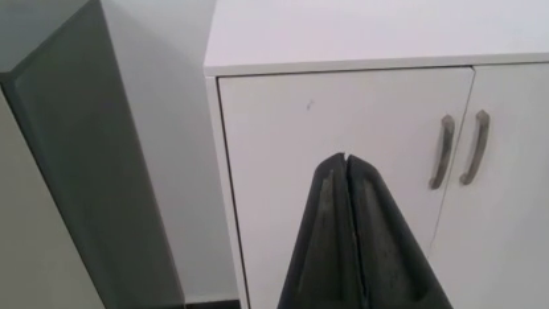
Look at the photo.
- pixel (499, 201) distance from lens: 53 centimeters
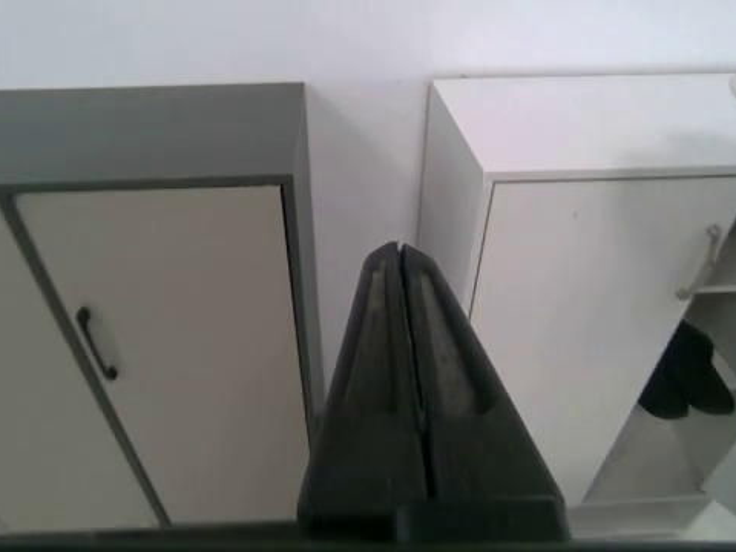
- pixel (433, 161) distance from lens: 66 centimeters
